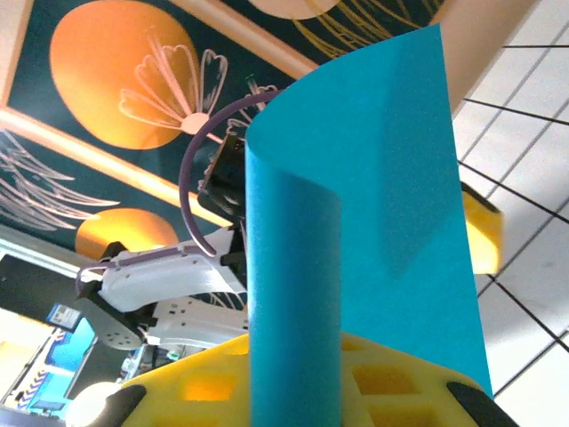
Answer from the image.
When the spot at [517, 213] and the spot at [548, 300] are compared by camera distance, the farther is the spot at [517, 213].
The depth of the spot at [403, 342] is 0.128 metres.
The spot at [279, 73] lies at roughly 0.663 metres from the camera.
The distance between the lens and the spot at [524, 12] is 0.596 metres.
